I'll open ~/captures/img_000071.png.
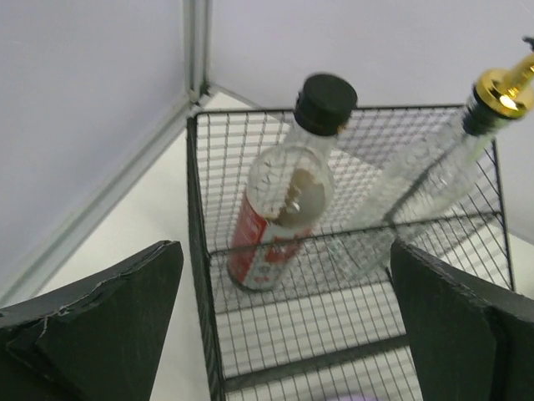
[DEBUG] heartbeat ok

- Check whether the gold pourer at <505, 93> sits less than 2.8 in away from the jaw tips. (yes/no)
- No
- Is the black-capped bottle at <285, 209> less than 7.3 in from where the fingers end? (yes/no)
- Yes
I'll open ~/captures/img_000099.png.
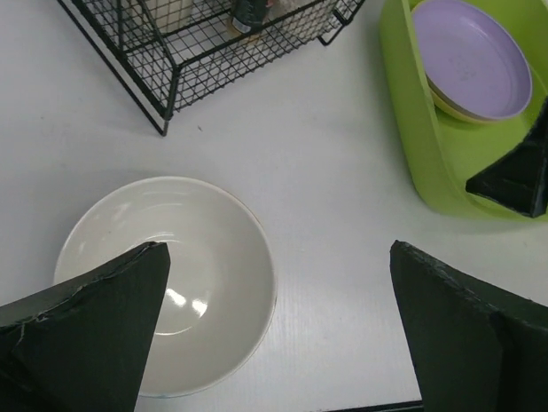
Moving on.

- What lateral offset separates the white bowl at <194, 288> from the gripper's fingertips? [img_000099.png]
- 3.1 in left
